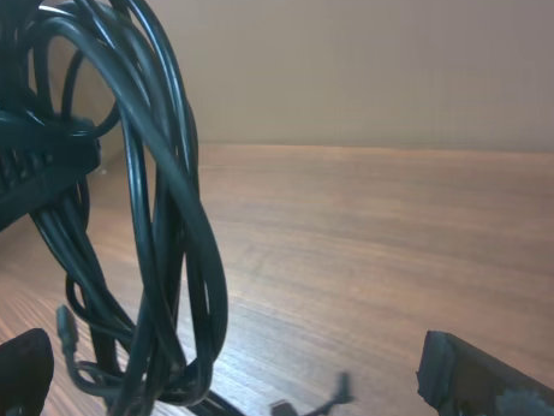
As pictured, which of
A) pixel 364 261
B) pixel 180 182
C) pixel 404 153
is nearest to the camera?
pixel 180 182

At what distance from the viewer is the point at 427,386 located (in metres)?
0.098

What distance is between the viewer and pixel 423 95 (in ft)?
2.076

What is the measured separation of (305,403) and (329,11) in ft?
1.807

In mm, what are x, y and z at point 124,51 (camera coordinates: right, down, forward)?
(-31, -32, 76)

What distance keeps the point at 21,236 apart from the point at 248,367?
0.701m

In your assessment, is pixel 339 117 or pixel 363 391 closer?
pixel 363 391

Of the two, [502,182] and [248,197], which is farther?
[248,197]

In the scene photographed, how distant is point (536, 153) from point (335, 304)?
378 millimetres

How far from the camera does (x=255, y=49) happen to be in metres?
0.723

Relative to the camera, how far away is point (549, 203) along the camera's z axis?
51.5 centimetres

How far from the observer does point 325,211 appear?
0.624 m

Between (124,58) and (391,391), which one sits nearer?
(124,58)

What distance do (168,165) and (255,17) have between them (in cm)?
69.1

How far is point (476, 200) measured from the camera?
55.2cm

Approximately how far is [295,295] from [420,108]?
371 millimetres

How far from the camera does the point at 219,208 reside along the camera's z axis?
711mm

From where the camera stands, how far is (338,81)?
0.686 meters

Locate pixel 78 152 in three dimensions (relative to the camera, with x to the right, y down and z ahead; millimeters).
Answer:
(-70, -20, 132)

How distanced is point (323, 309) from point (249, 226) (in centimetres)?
21.8

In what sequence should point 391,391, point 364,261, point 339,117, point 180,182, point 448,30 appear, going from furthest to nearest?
1. point 339,117
2. point 448,30
3. point 364,261
4. point 391,391
5. point 180,182

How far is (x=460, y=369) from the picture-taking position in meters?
0.083

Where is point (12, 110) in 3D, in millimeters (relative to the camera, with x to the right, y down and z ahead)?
(-89, -33, 122)
